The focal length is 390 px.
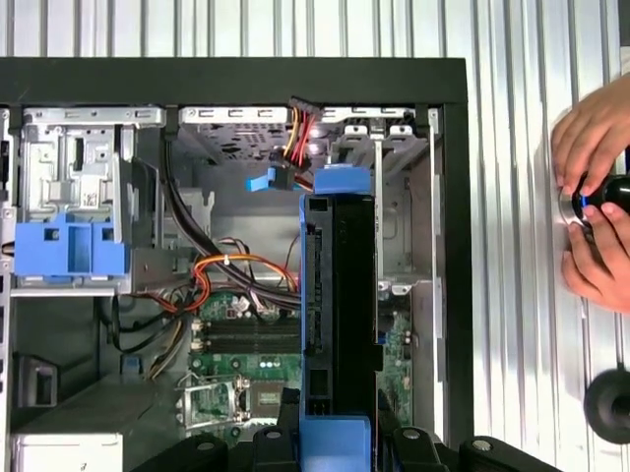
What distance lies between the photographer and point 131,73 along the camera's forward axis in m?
0.285

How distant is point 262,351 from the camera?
1.397 ft

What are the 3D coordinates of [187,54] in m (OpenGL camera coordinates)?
(-0.154, 0.224, -0.465)

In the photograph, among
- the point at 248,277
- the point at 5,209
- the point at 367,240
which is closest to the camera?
the point at 367,240

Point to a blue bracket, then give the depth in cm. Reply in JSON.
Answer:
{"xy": [68, 247], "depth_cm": 27.9}

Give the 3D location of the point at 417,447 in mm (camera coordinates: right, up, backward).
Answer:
(27, -55, -102)

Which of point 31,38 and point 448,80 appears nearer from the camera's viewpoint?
point 448,80

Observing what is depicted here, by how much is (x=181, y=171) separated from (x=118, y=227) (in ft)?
0.545

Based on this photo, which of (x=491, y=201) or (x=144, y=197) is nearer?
(x=144, y=197)

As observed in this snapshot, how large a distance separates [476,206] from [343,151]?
0.207 m

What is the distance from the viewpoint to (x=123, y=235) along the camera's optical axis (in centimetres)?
26.3

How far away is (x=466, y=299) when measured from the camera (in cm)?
28.1

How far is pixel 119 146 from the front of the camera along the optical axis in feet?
0.966

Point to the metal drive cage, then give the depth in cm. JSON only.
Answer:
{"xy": [58, 166], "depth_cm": 29.2}

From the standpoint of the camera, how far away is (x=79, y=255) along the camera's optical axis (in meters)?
0.285

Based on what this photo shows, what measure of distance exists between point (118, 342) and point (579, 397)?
53.8 centimetres

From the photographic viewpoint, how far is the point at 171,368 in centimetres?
43.8

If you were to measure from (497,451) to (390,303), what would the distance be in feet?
1.039

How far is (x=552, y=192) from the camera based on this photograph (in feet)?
1.517
